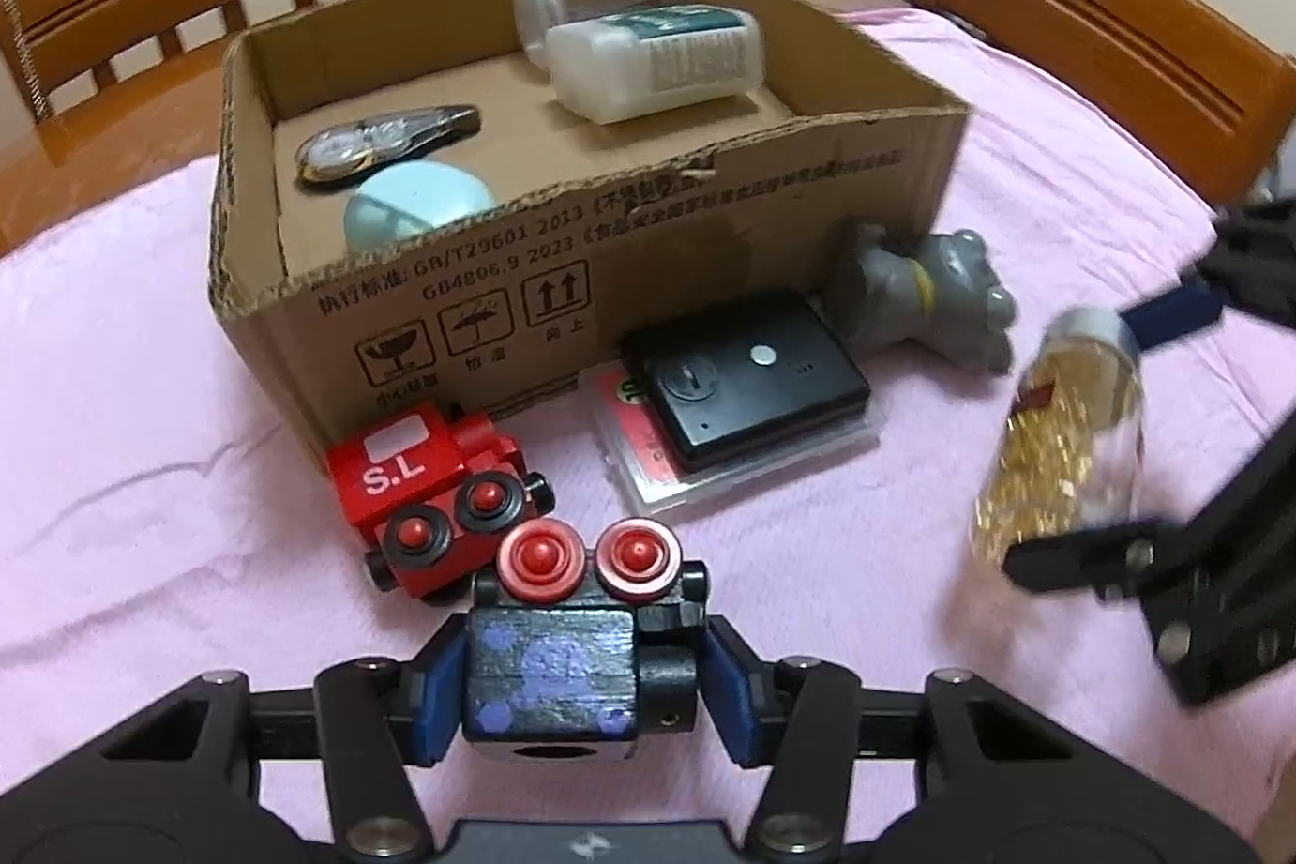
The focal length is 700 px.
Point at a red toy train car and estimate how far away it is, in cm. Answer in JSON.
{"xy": [433, 492], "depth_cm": 17.9}
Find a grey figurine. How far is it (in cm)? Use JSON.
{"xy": [938, 293], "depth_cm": 20.9}
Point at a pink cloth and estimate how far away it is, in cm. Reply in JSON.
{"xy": [130, 530], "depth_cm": 20.3}
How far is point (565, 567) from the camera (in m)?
0.142
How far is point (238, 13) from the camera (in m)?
0.604
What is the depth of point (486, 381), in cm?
20.7
